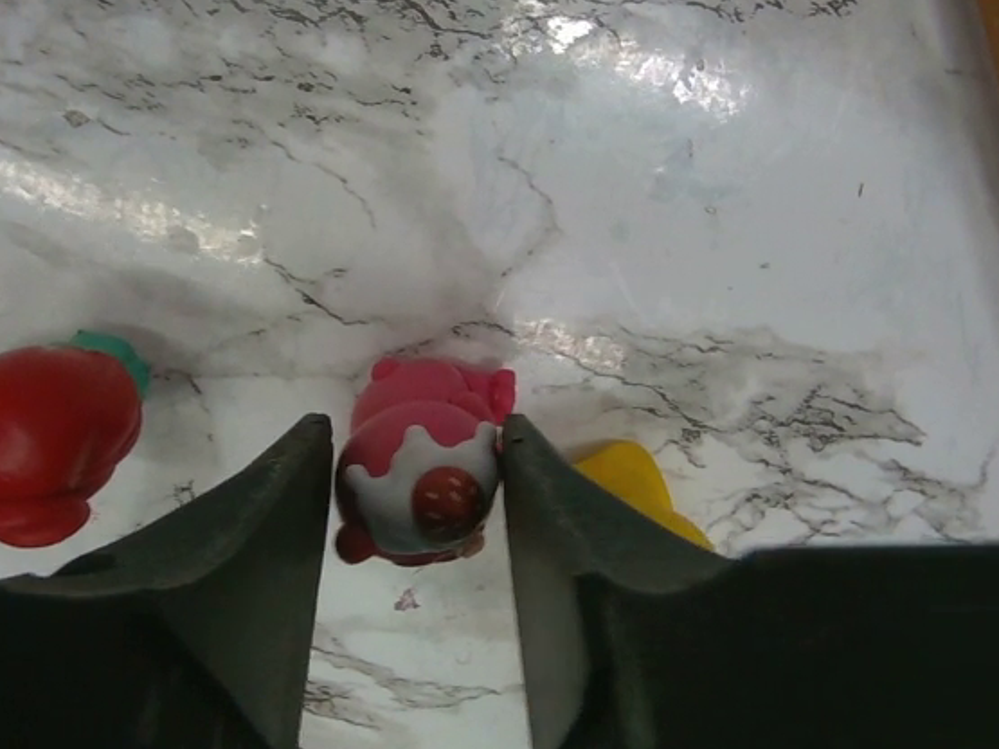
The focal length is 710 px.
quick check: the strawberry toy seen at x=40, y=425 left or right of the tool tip left
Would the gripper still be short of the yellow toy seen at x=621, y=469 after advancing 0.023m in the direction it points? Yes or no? no
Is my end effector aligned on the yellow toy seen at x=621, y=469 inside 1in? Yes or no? no
